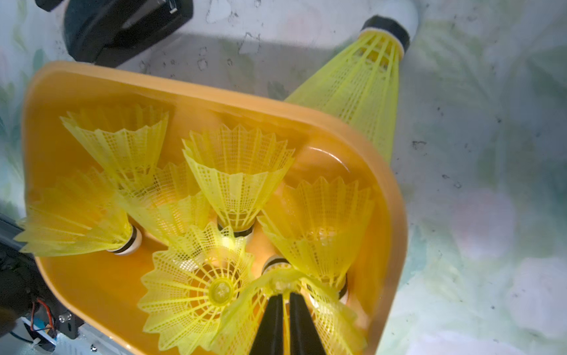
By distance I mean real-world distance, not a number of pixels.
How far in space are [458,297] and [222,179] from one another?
0.161 metres

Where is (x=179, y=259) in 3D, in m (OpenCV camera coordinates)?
(-0.067, 0.049, 0.142)

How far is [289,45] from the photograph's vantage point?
150 mm

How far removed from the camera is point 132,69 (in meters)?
0.195

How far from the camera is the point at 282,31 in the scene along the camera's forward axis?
0.150 meters

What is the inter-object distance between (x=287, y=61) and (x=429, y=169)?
112 millimetres

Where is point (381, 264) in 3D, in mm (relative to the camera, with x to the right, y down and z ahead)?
(39, 33, 91)

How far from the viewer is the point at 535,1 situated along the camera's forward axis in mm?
112

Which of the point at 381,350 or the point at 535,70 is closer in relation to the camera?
the point at 535,70

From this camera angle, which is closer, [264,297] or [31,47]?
[264,297]

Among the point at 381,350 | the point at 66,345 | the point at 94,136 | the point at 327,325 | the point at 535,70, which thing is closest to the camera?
the point at 327,325

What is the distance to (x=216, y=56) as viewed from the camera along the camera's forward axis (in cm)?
16.8

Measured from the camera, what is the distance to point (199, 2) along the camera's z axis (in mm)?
166

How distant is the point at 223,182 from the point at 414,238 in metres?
0.124

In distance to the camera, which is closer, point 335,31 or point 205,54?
point 335,31

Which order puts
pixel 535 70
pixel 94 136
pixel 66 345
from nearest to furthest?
pixel 535 70
pixel 94 136
pixel 66 345

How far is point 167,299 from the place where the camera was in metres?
0.138

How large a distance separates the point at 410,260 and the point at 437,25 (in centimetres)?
13.2

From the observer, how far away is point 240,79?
165 mm

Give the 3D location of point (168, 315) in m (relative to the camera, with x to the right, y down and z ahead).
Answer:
(-0.070, 0.079, 0.135)

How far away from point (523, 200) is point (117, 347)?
1.311 feet

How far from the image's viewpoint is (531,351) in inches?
5.36

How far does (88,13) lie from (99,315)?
0.652ft
